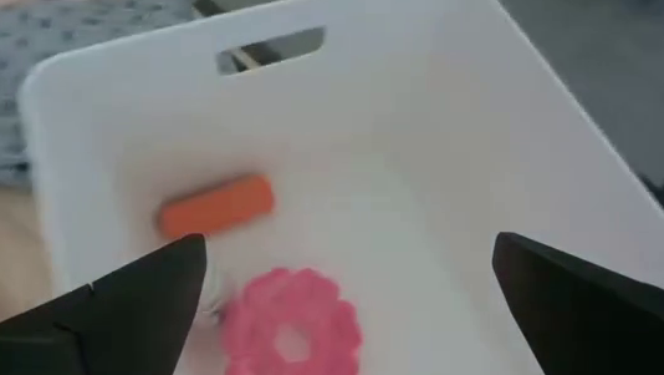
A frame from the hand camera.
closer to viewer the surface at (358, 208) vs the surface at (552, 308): surface at (552, 308)
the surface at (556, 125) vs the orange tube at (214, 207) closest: surface at (556, 125)
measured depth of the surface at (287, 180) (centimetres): 41.3
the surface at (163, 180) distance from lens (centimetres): 33.9
